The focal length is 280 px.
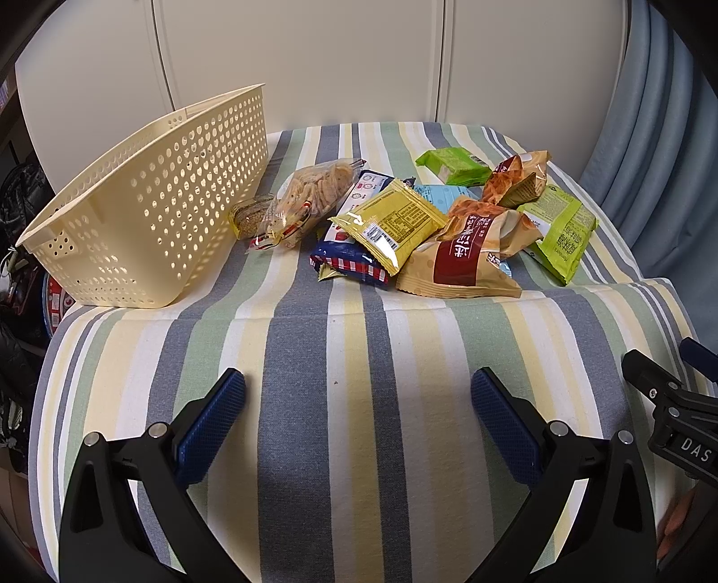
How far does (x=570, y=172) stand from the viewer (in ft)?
1.478

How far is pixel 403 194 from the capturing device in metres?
0.189

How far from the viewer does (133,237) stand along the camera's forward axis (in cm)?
11.6

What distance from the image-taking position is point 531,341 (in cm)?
11.9

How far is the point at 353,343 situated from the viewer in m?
0.124

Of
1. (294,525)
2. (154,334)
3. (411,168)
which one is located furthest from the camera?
(411,168)

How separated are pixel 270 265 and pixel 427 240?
0.122 m

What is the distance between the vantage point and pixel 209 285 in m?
0.189

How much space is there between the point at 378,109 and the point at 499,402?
1.442 feet

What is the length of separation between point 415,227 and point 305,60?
340mm

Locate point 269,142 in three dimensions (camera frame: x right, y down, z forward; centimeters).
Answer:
(-13.1, -23.1, 35.8)

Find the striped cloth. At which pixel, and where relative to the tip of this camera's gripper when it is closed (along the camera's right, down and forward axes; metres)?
[359,359], offset (0.002, -0.007, -0.012)

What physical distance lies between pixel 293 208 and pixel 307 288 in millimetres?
59

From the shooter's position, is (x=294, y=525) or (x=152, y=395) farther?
(x=152, y=395)

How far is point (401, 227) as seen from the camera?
17.1cm

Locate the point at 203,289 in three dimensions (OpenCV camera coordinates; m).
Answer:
(-0.114, -0.004, 0.185)

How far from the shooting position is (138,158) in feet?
0.334

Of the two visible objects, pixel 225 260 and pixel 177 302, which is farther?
pixel 225 260
